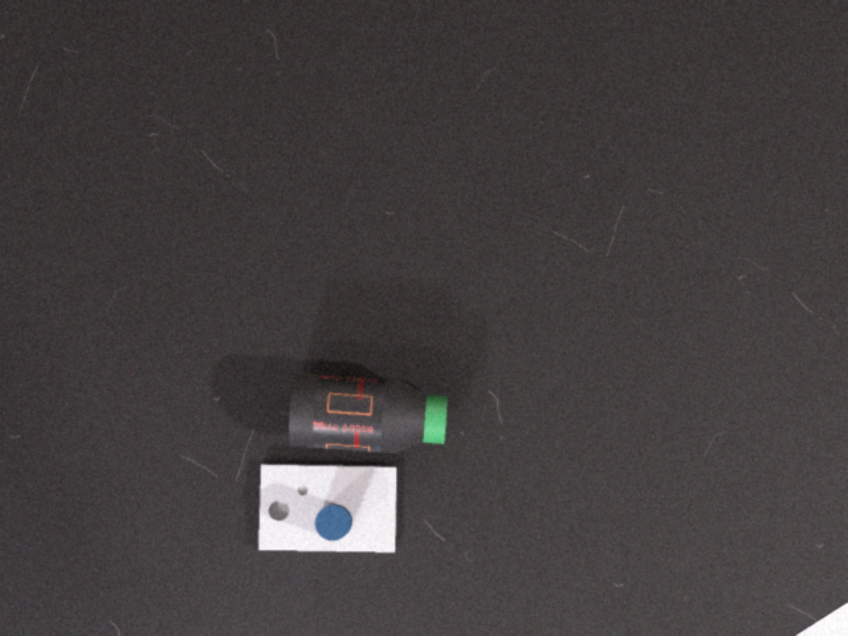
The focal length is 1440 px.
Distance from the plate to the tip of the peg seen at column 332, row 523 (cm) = 3.3
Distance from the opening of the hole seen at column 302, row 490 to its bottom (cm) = 0.3
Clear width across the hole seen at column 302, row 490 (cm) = 0.7
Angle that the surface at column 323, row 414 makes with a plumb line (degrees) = 83
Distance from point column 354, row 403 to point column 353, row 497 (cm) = 6.9
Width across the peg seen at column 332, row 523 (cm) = 2.2
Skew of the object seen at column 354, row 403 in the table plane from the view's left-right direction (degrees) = 4
